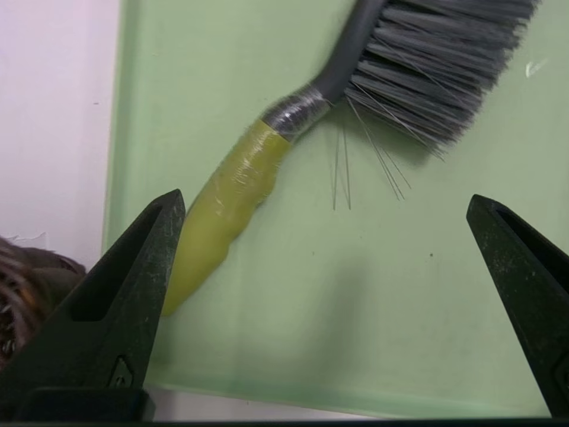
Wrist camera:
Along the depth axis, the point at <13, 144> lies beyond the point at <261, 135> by 5.4 cm.
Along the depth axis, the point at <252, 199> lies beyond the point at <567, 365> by 11.7 cm.
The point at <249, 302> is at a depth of 21.9 cm.
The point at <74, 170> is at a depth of 23.1 cm.
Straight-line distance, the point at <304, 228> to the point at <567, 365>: 14.8 cm.
